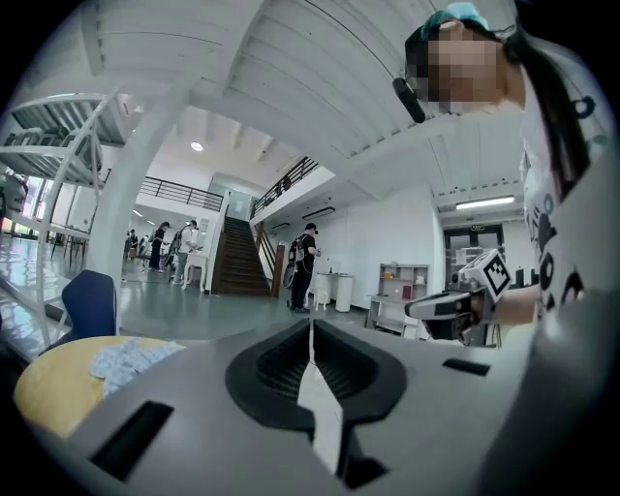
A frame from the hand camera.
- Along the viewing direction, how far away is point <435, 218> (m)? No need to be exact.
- The depth is 2.35 m.
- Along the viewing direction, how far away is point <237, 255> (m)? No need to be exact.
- The depth is 4.32 m.
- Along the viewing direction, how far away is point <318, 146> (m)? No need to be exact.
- The depth is 1.82 m.
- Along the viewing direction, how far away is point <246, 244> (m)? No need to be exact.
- The depth is 5.05 m.
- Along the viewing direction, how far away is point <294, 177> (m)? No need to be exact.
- The depth is 4.36 m.
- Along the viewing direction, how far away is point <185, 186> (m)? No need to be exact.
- The depth is 5.10 m.
